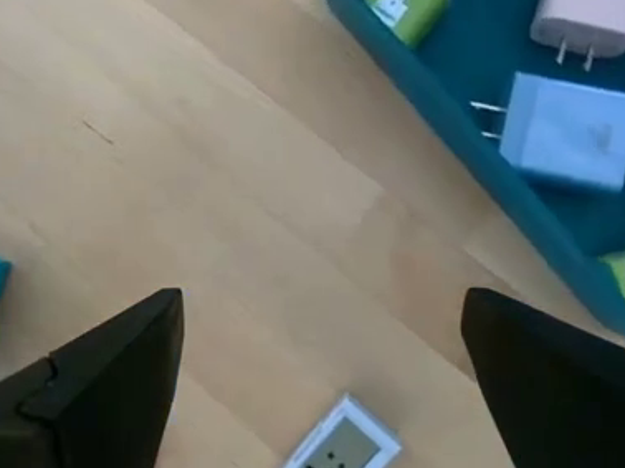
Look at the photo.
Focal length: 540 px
(1) Along the line the hand is pointing, how far ahead of the fingertips does the teal tray at <457, 116> lie (m)?
Solution: 0.126 meters.
(2) In the end effector's frame, what's the up/down move from the current aim to the teal tray at <457, 116> (m)?
Solution: 0.017 meters up.
(3) how far left-right is the teal tray at <457, 116> relative to the hand
(in m)
Solution: 0.062 meters right.
